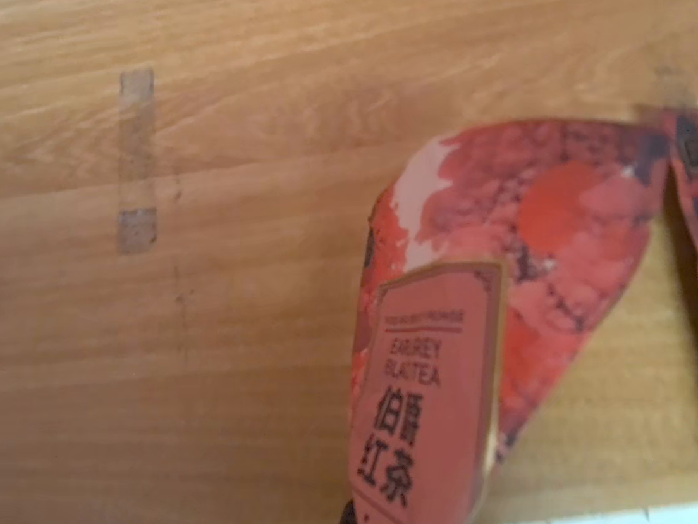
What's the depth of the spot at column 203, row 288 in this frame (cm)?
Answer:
The camera sees the spot at column 203, row 288 at a depth of 12.1 cm.
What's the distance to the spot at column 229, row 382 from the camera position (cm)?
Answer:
In camera coordinates, the spot at column 229, row 382 has a depth of 11.5 cm.
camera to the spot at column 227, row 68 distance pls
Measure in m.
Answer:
From where the picture was taken, the spot at column 227, row 68 is about 0.135 m away.
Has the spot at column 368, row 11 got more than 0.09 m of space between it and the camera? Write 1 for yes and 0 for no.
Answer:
1
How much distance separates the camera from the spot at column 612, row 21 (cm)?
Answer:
The camera is separated from the spot at column 612, row 21 by 12.3 cm.
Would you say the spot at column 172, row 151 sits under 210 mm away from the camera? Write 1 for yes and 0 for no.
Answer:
1
